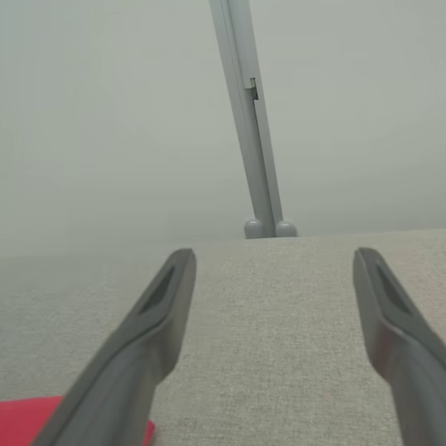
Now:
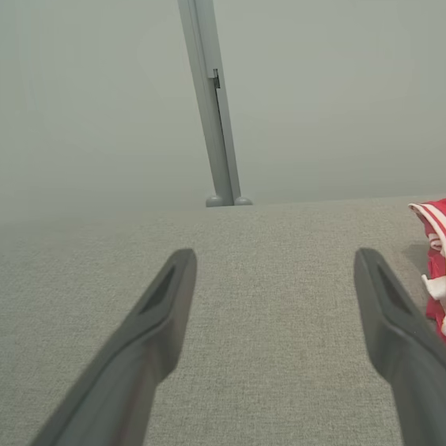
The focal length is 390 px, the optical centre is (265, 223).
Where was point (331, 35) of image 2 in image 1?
[388, 32]
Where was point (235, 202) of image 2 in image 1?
[276, 226]
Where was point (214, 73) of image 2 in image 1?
[251, 83]
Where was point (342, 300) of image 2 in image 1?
hidden
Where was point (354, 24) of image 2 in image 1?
[416, 17]
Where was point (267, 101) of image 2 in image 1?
[312, 112]
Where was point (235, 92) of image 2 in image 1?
[274, 106]
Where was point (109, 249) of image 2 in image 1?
[115, 300]
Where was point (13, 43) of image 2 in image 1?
[40, 61]
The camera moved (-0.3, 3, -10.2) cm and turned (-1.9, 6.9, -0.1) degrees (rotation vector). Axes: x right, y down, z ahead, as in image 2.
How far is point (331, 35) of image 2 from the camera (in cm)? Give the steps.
Same point in image 1: (388, 32)
Lens distortion: small
With the camera's turn undone = (388, 32) rotated by (1.9, -6.9, 0.1) degrees = (340, 22)
Disparity in y = 22 - 35 = -13 px
Pixels from centre = 22 - 223 = -201 px
Depth = (focal length * move down - pixels from centre * move ahead) / disparity = (390 * 3 - (-201) * (-10.2)) / (-13) = (1170 - 2050.2) / (-13) = -880.2 / (-13) = 67.7 cm
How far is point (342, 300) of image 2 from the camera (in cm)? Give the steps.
Same point in image 1: hidden, so can't triangulate
Estimated depth ≈ 33.4 cm
